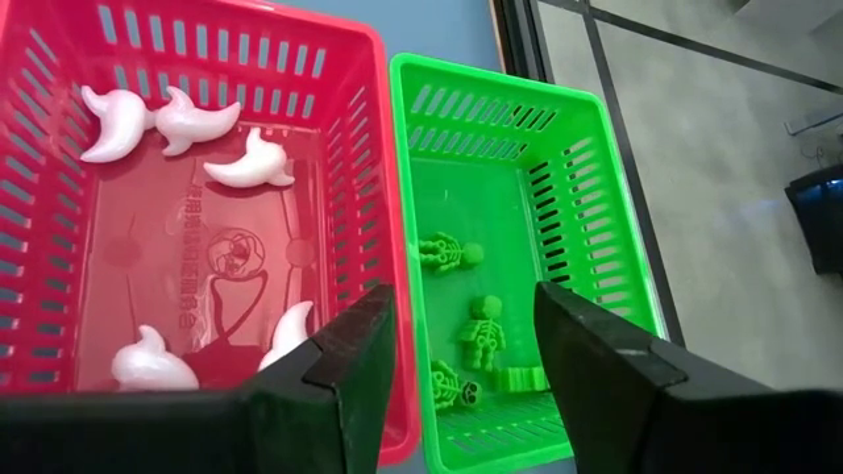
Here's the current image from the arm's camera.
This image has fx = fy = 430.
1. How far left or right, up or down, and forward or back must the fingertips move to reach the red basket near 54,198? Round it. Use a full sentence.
From the current fingertip position, the red basket near 54,198 is reached by moving 5 inches to the left, 1 inch up and 1 inch forward.
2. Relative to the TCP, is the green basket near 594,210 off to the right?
Yep
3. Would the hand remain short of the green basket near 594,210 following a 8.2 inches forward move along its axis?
Nope
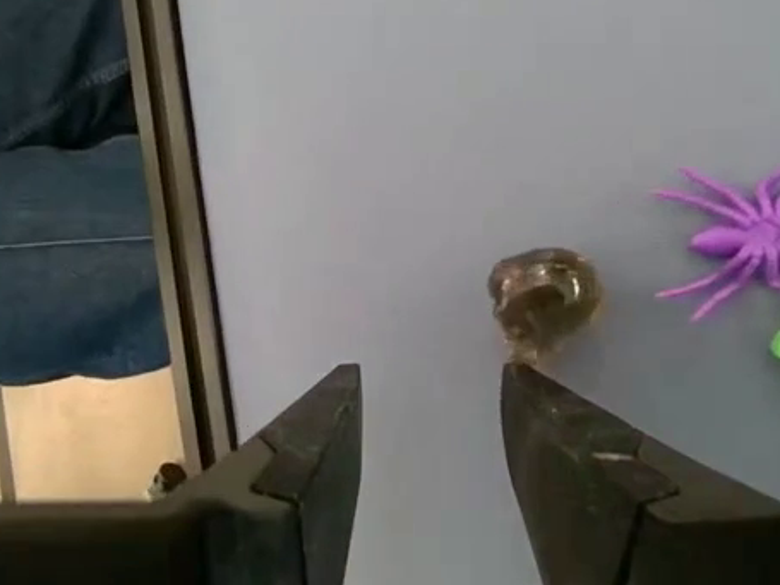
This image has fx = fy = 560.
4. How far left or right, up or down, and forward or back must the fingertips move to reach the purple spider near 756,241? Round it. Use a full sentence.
From the current fingertip position, the purple spider near 756,241 is reached by moving 2 inches to the right, 1 inch up and 0 inches back.
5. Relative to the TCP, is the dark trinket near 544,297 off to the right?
Yep
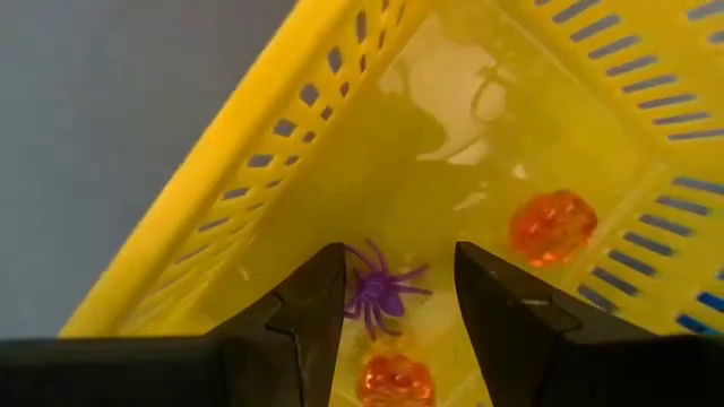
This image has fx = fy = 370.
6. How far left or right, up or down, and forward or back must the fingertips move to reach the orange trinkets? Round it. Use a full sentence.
From the current fingertip position, the orange trinkets is reached by moving 2 inches to the right, 0 inches up and 0 inches forward.
